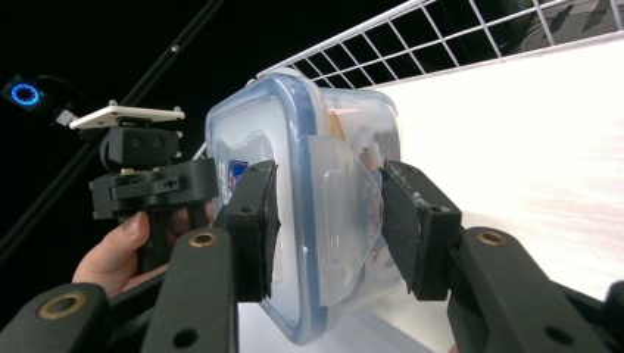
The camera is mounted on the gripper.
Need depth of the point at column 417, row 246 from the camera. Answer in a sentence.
Its depth is about 8.0 cm.
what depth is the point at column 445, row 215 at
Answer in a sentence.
It's 7.4 cm away.
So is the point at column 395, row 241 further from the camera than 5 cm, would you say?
yes
